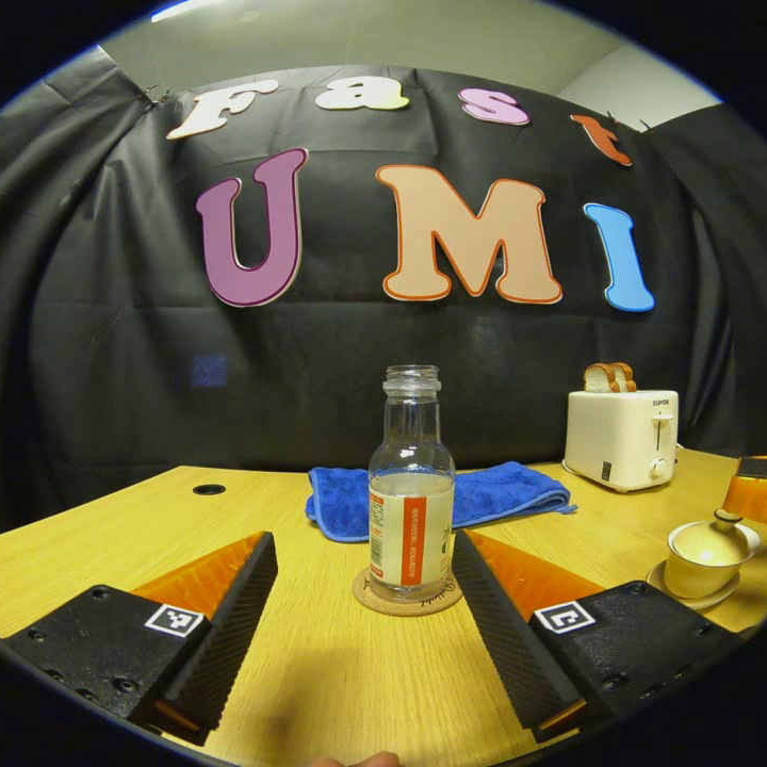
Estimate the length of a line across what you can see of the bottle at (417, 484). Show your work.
True size ≈ 5.3 cm
Opposite edges: (369, 484), (454, 484)
Size in the image = 454 - 369 = 85 px
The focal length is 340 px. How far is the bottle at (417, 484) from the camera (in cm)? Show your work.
Distance from the camera = focal length * true size / size in the image = 340 * 5.3 / 85 = 21.2 cm
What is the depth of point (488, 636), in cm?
8.2
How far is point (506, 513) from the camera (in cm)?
34.0
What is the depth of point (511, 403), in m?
0.544
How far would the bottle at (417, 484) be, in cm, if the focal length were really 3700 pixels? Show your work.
Distance from the camera = focal length * true size / size in the image = 3700 * 5.3 / 85 = 230.7 cm
